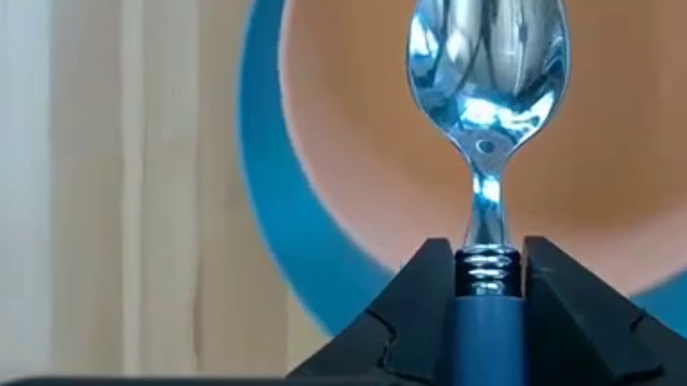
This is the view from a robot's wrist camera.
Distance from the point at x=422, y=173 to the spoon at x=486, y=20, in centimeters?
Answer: Roughly 8.7 cm in a straight line.
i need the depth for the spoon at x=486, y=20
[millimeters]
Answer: I'd say 114 mm.
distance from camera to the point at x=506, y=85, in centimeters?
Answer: The depth is 11.2 cm.
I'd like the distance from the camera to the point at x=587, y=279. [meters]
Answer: 0.082 m or so.
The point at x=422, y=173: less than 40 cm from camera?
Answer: yes
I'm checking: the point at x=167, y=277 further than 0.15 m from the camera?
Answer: yes
